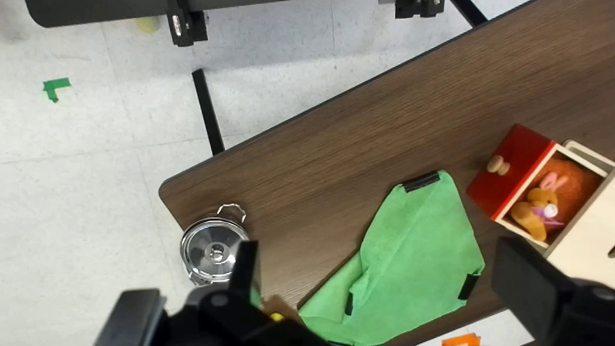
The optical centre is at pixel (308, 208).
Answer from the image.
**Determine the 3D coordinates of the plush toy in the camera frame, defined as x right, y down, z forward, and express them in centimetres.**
(29.0, 0.5, 55.5)

